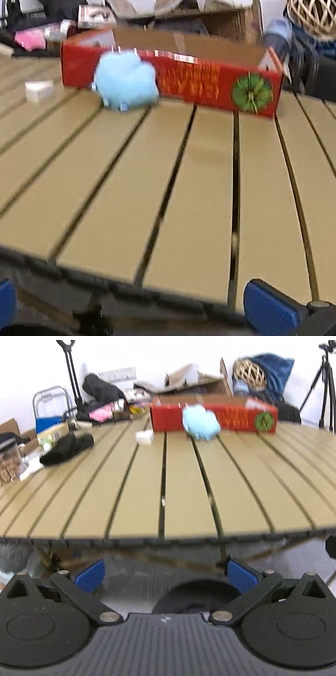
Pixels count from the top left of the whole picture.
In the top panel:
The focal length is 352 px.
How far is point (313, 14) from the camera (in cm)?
83.6
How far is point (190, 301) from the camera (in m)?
0.20
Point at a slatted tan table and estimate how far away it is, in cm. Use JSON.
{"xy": [177, 179], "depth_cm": 31.9}
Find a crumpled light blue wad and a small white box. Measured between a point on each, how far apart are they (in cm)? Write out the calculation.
Crumpled light blue wad: pixel (126, 81), depth ≈ 44.1 cm
Small white box: pixel (39, 91), depth ≈ 47.0 cm
Difference across the image ≈ 12.4 cm
Depth difference = 47.0 - 44.1 = 2.9 cm
Straight-line distance = √(difference across the image² + depth difference²) = √(12.4² + 2.9²) = 12.7 cm
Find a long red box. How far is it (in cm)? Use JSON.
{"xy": [196, 80], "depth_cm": 46.6}
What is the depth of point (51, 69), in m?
0.64
